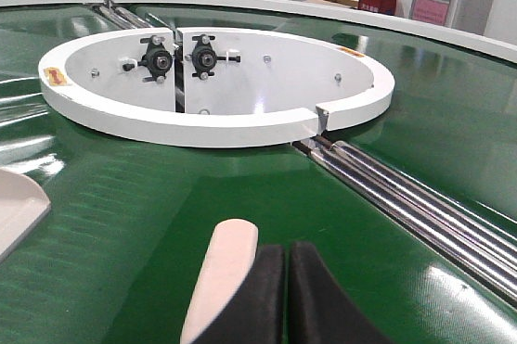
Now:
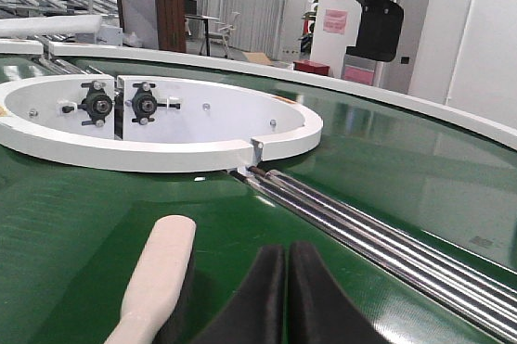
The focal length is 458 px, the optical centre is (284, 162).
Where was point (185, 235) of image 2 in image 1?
[245, 247]
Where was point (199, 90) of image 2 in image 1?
[259, 41]
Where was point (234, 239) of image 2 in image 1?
[298, 232]
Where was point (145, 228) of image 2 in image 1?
[206, 218]
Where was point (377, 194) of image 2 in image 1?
[455, 170]
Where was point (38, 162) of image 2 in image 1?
[99, 135]
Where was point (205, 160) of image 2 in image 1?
[268, 134]
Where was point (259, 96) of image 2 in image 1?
[323, 48]
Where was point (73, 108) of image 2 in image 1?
[134, 66]
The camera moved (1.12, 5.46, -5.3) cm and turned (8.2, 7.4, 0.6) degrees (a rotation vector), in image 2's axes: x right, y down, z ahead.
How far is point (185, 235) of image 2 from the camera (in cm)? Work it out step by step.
Same point in image 1: (245, 247)
Lens distortion: small
Corrected for the turn = (245, 247) rotated by (-8.2, -7.4, -0.6) degrees = (183, 320)
Parallax in y = 320 - 235 = 85 px
Pixels from centre = 320 - 162 = 158 px
Depth = (focal length * move down - pixels from centre * move ahead) / parallax = (458 * 5.46 - 158 * (-5.3)) / 85 = (2500.68 - (-837.4)) / 85 = 3338.08 / 85 = 39.3 cm
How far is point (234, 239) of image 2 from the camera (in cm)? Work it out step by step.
Same point in image 1: (298, 232)
Lens distortion: small
Corrected for the turn = (298, 232) rotated by (-8.2, -7.4, -0.6) degrees = (239, 302)
Parallax in y = 302 - 239 = 63 px
Pixels from centre = 302 - 162 = 140 px
Depth = (focal length * move down - pixels from centre * move ahead) / parallax = (458 * 5.46 - 140 * (-5.3)) / 63 = (2500.68 - (-742)) / 63 = 3242.68 / 63 = 51.5 cm
